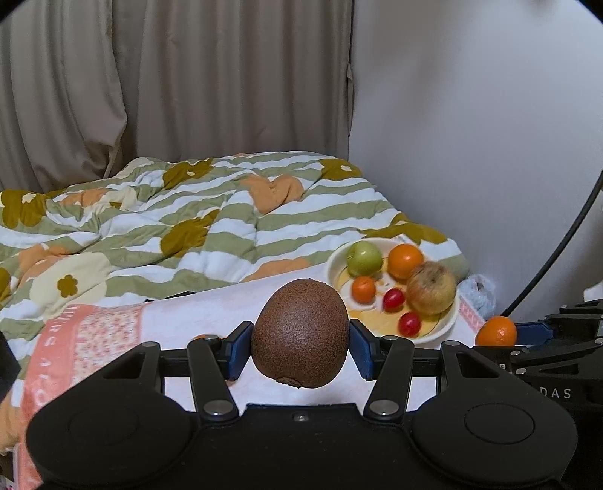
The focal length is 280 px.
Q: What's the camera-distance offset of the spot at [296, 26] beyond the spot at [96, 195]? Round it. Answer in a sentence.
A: Relative to the camera, the spot at [296, 26] is deeper than the spot at [96, 195] by 14 cm.
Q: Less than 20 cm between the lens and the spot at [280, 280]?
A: Nope
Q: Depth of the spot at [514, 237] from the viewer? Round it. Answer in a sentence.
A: Looking through the camera, the spot at [514, 237] is about 65 cm away.
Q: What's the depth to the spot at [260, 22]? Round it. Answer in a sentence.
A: The z-distance from the camera to the spot at [260, 22] is 92 cm.
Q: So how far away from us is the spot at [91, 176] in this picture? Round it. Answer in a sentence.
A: The distance from the camera to the spot at [91, 176] is 104 cm.
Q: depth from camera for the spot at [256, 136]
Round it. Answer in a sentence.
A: The photo places the spot at [256, 136] at a depth of 135 cm.
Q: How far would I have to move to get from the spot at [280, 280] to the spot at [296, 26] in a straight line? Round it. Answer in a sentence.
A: The distance of the spot at [280, 280] from the spot at [296, 26] is about 128 cm.
